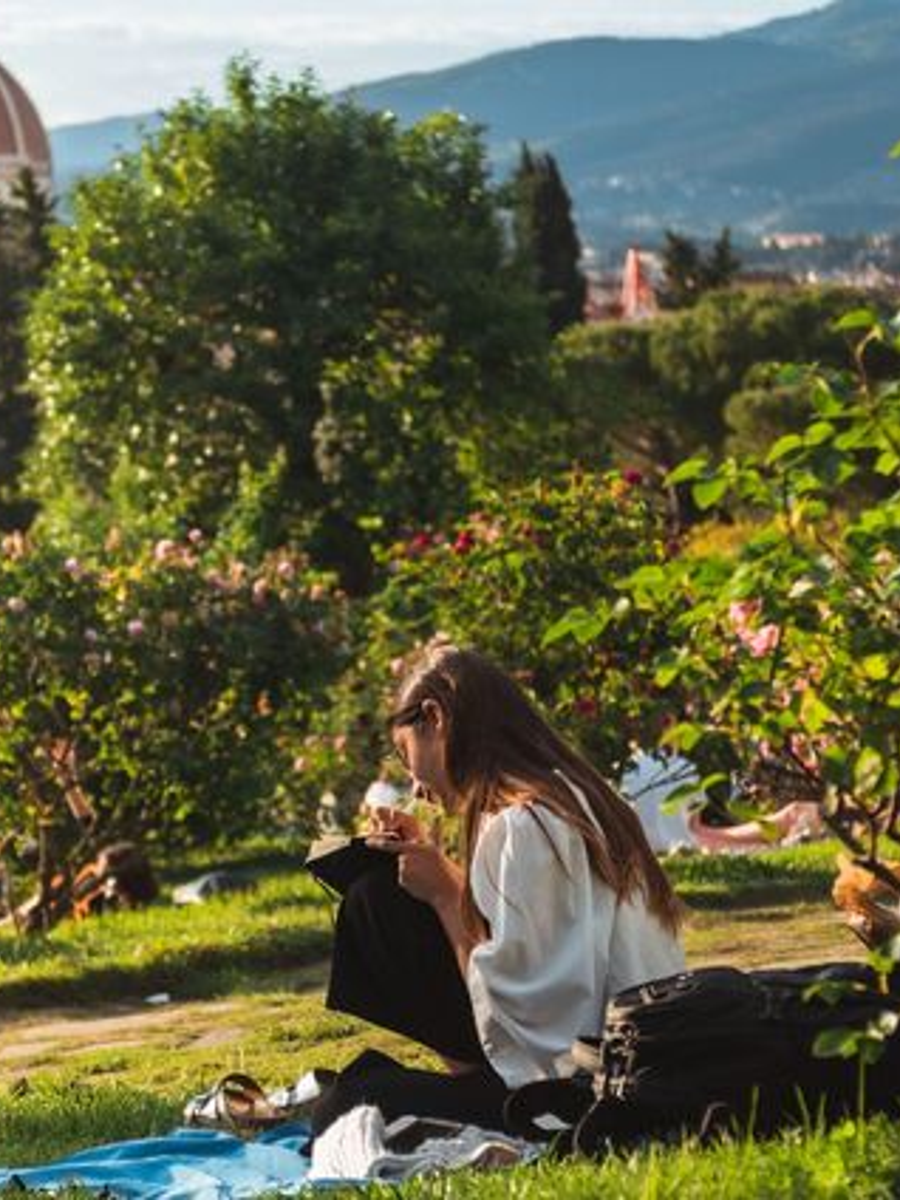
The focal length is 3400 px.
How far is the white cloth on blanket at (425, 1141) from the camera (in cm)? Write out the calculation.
Edges: (311, 1146), (540, 1146)
Actual size ≈ 37.2 cm
Size in pixels = 540 − 311 = 229 px
Depth = focal length × actual size ÷ size in pixels = 3400 × 37.2 ÷ 229 = 552.3 cm
